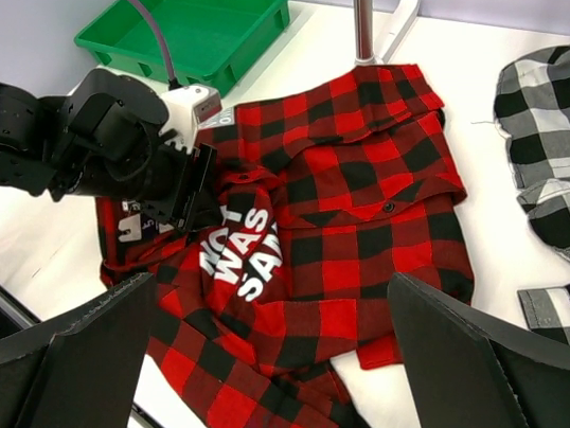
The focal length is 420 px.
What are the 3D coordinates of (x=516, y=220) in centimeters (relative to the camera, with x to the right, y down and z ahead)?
(25.5, 0.8, 45.9)

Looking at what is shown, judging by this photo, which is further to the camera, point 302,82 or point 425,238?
point 302,82

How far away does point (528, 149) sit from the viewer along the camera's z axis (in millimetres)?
497

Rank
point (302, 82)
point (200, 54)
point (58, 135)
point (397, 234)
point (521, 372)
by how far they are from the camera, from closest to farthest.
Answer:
1. point (521, 372)
2. point (58, 135)
3. point (397, 234)
4. point (302, 82)
5. point (200, 54)

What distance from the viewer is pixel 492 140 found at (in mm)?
526

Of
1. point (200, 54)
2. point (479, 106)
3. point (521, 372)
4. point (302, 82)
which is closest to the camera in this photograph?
point (521, 372)

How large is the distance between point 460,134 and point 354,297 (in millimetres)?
268

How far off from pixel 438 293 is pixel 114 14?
0.928m

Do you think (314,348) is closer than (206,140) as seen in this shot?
Yes

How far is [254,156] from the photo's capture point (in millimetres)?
576

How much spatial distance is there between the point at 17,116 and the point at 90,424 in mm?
308

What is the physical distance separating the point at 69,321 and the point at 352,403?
35.3 cm

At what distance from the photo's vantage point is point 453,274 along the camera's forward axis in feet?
1.314

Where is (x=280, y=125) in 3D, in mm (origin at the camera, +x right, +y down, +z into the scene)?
(-7, -128, 608)

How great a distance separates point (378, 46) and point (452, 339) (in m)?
0.629

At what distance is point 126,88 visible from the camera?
1.122 ft

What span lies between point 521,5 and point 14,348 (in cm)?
75.7

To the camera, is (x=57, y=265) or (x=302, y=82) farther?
(x=302, y=82)

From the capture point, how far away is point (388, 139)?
0.547 m

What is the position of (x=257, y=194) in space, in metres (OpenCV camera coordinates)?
(-0.033, -0.024, 0.506)

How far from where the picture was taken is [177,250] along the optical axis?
0.511 m

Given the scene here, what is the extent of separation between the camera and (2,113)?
31.6 cm

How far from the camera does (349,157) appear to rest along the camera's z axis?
1.751 feet
